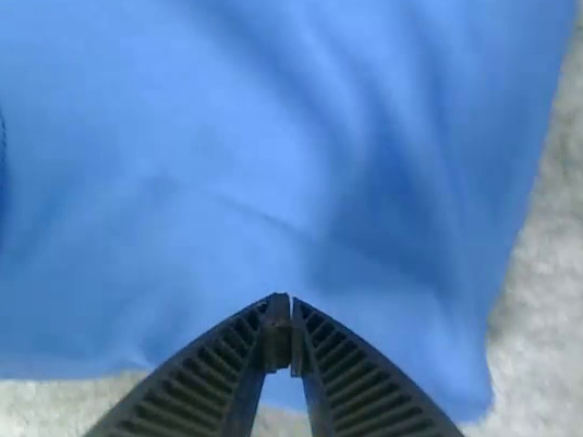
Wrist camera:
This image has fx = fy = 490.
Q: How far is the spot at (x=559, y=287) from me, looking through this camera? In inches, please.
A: 6.0 inches.
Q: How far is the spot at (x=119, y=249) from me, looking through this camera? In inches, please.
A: 6.3 inches.
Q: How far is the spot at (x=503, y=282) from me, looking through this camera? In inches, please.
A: 6.1 inches.
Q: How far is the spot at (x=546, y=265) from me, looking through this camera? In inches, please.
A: 5.9 inches.
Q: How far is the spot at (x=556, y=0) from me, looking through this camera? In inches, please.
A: 5.0 inches.
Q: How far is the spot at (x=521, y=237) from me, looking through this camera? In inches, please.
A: 5.9 inches.
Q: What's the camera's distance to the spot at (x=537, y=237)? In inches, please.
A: 5.9 inches.
